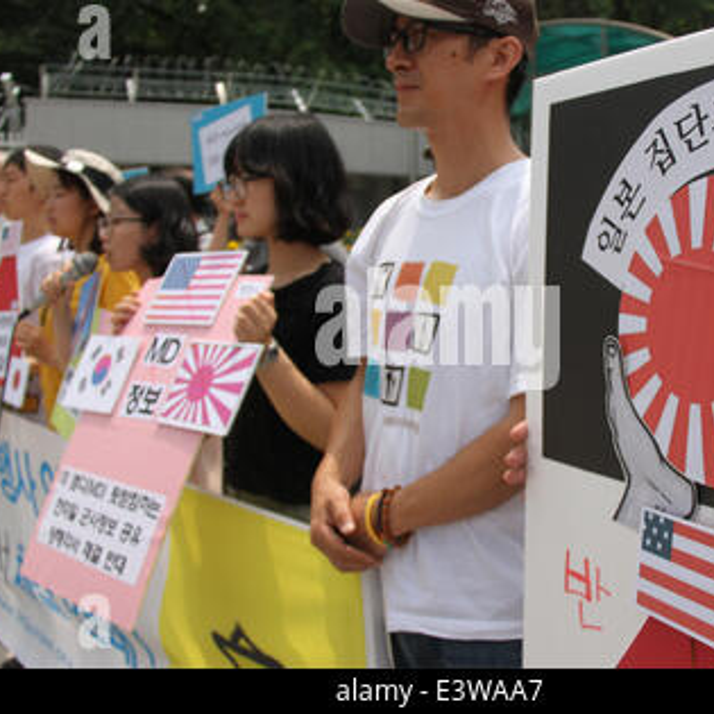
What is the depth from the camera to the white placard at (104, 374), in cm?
190.6
